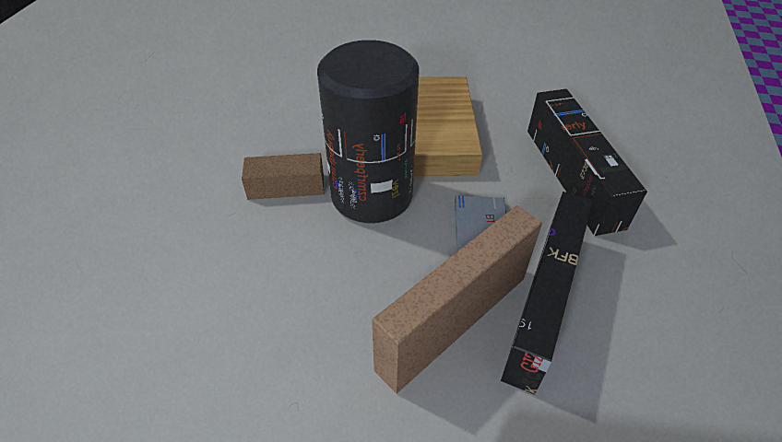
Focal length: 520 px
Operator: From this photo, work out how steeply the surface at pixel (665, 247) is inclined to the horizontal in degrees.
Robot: 0
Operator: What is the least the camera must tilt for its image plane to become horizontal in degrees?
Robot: 42
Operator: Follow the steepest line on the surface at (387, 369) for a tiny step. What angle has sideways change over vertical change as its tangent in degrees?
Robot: 0
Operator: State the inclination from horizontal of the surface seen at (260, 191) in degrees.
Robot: 90
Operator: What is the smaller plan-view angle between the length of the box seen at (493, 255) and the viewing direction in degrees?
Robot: 47
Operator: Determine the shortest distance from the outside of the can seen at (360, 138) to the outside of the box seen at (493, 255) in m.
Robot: 0.08
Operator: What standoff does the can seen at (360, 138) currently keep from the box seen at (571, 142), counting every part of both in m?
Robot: 0.12
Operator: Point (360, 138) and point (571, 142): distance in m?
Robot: 0.18
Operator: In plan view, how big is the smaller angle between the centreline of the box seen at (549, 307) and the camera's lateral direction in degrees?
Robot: 66
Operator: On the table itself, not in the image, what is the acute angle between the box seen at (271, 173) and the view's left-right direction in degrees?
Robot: 6
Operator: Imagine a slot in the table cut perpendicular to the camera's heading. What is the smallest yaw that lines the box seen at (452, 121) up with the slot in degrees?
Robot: 89
